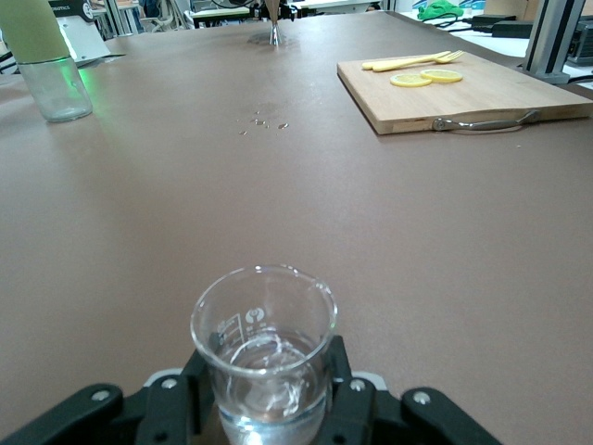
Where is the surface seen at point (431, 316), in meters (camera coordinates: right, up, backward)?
(0.069, -0.048, -0.185)

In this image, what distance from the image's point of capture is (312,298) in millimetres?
188

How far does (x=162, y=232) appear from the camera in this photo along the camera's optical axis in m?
0.270

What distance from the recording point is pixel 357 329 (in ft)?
0.598

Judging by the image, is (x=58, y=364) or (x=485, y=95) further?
(x=485, y=95)

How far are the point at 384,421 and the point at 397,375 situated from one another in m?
0.059

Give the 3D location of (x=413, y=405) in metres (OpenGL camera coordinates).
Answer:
(0.034, -0.053, -0.104)

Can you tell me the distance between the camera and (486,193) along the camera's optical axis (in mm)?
279

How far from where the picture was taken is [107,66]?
0.934 meters

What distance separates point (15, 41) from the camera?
473 millimetres

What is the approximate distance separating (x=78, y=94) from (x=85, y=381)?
0.518 metres

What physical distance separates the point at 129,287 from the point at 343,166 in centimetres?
20.9

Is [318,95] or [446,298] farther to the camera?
[318,95]

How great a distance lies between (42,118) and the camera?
56.9 cm

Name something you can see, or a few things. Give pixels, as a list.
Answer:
- small glass beaker (265, 346)

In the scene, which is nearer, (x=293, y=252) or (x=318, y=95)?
(x=293, y=252)

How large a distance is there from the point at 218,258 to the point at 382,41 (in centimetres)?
87.3

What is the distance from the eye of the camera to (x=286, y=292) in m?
0.187
